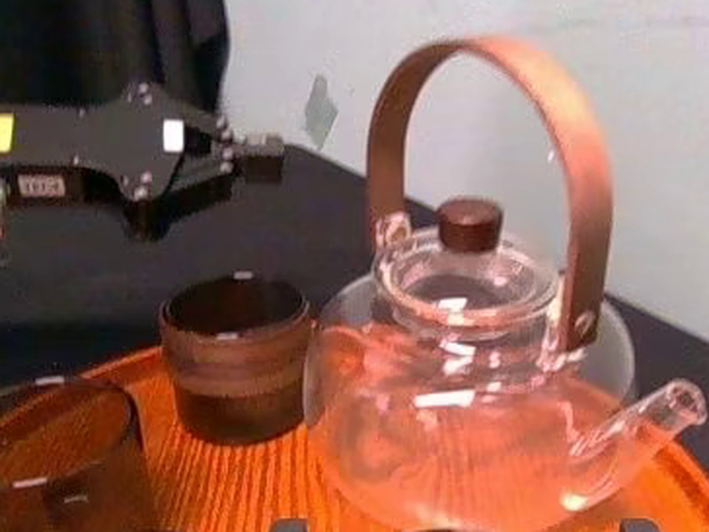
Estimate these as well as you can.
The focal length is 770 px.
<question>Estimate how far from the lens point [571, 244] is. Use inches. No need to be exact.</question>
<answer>10</answer>
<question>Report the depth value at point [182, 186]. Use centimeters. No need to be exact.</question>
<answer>36</answer>
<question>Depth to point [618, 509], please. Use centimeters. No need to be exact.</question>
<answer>31</answer>
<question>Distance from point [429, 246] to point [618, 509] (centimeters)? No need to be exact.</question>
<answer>14</answer>
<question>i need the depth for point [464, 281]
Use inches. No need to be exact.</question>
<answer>12</answer>
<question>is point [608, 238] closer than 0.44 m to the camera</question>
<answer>Yes.</answer>
